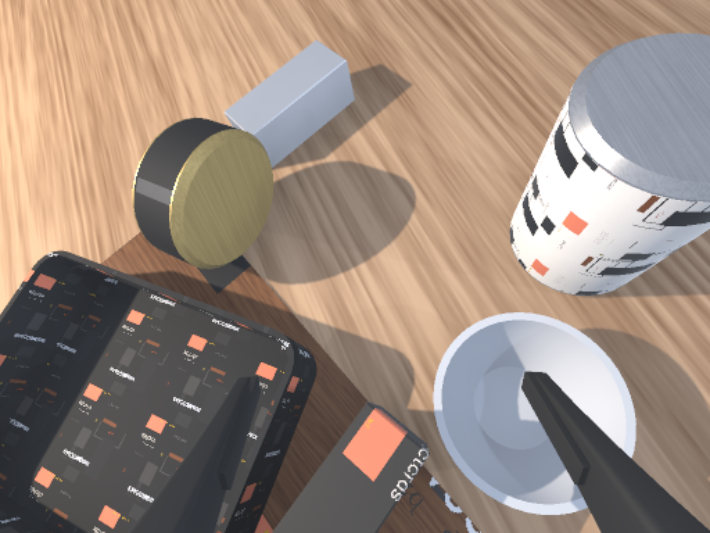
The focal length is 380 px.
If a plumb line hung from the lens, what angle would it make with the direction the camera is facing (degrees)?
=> 24 deg.
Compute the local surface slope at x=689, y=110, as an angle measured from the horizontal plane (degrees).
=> 0 deg.
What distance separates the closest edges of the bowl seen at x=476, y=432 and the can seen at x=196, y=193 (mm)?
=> 142 millimeters.
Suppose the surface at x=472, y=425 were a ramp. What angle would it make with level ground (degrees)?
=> 53 deg.
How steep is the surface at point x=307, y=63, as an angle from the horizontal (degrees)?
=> 0 deg.
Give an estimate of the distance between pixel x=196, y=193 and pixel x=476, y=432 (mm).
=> 188 millimeters.
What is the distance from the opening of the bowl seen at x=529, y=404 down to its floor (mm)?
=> 31 millimeters.
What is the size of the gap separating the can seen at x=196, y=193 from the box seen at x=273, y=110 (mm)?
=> 9 millimeters.
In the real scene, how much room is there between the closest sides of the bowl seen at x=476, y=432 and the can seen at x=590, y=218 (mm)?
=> 27 millimeters.
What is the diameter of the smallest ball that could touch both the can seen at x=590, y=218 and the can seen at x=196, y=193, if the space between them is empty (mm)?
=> 153 millimeters.
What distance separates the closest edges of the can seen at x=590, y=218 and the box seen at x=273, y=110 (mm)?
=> 151 millimeters.
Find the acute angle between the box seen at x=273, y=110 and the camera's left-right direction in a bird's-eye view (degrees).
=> 42 deg.
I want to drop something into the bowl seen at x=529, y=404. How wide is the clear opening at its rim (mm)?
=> 78 millimeters.
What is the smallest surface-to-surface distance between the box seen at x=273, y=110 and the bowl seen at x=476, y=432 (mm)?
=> 183 millimeters.
